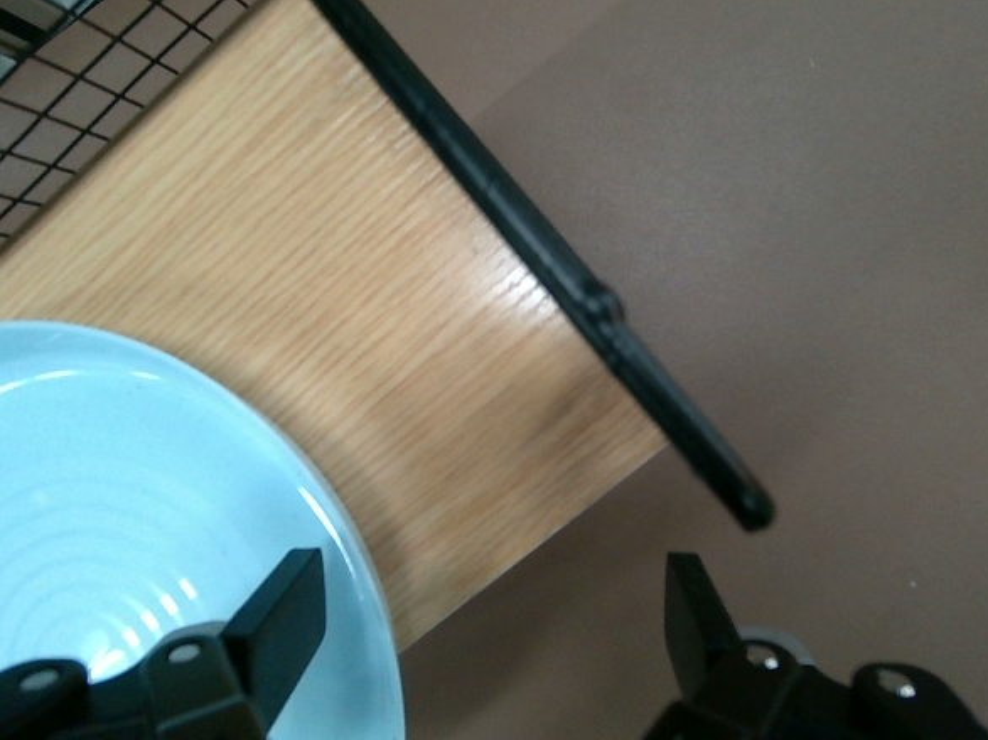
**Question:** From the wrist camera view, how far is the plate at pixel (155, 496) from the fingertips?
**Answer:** 9.2 cm.

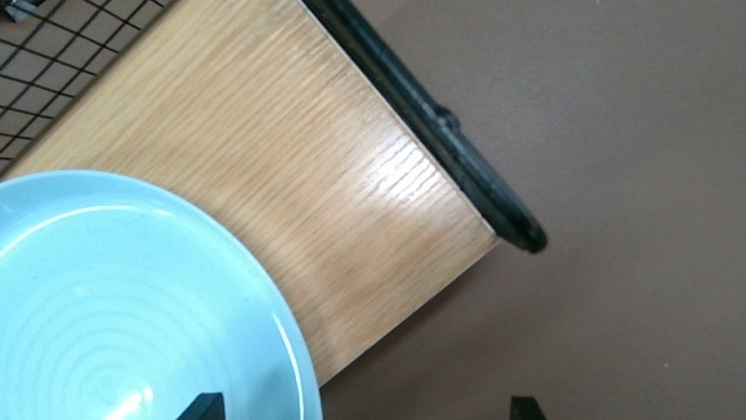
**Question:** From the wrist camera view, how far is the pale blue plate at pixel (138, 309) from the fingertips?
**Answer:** 10.2 cm.

